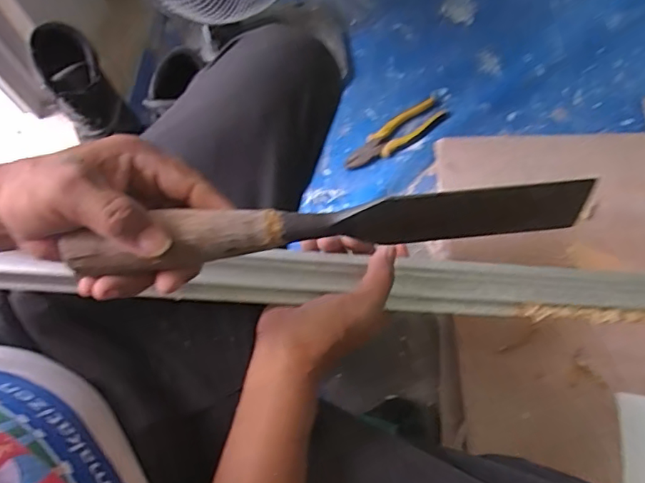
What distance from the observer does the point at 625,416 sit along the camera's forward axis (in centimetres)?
71.3

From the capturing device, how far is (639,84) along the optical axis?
101.4 centimetres

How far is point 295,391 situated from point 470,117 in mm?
774

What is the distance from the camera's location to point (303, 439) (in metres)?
0.370

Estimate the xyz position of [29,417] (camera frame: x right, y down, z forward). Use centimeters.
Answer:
(-17.0, 10.2, 31.0)

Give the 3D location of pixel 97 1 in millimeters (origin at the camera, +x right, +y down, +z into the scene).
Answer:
(-467, -498, 1104)

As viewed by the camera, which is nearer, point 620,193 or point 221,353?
point 221,353

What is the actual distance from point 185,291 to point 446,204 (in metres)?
0.213

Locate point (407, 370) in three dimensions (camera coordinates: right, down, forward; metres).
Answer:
(0.130, 0.197, 0.814)

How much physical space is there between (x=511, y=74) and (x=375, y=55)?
268 millimetres

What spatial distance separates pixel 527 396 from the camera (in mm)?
745

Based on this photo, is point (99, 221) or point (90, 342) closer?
point (99, 221)

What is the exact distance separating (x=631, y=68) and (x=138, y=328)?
40.78 inches

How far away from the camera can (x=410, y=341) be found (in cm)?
85.8

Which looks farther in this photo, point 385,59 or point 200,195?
point 385,59

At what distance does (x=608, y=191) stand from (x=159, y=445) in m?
0.768

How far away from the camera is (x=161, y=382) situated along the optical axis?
0.424 meters

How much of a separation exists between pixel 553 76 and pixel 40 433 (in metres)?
1.040

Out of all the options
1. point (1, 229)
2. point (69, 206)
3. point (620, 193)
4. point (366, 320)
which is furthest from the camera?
point (620, 193)

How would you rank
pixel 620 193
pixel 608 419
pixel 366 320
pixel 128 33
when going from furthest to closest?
pixel 128 33 > pixel 620 193 > pixel 608 419 > pixel 366 320

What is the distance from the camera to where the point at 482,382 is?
2.495ft

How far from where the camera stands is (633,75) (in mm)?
1020

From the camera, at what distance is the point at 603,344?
74.8 centimetres
